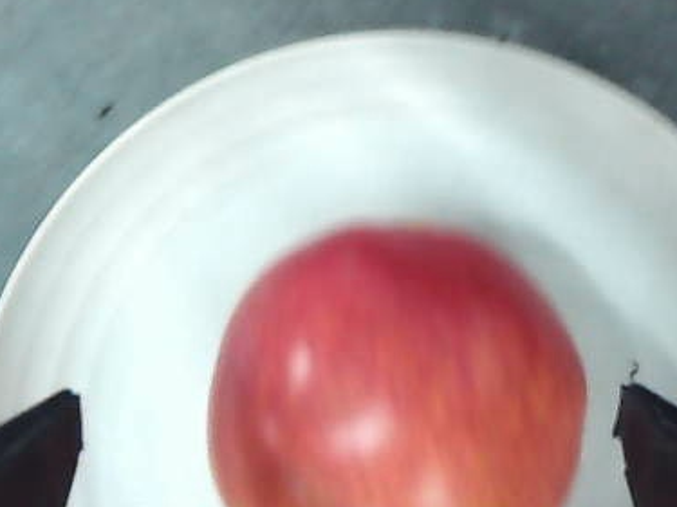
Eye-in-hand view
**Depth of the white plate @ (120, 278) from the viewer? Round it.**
22 centimeters

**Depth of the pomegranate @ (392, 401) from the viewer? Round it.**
14 centimeters

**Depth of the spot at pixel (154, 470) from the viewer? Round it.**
21 centimeters

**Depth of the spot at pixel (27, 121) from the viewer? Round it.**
25 centimeters

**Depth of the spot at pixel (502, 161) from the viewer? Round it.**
21 centimeters

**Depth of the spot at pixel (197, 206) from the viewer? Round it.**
22 centimeters

